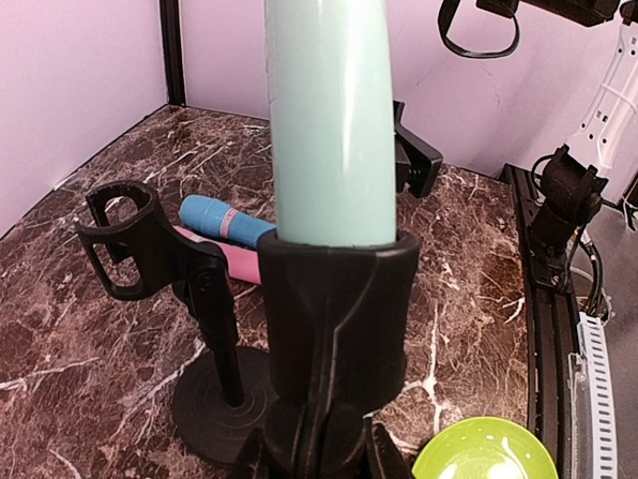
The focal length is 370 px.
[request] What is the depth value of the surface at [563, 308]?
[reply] About 0.396 m.
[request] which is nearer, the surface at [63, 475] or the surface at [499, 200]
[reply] The surface at [63, 475].
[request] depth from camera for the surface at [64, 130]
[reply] About 0.498 m.
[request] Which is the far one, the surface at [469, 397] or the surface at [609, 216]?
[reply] The surface at [609, 216].
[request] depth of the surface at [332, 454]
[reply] About 0.063 m.
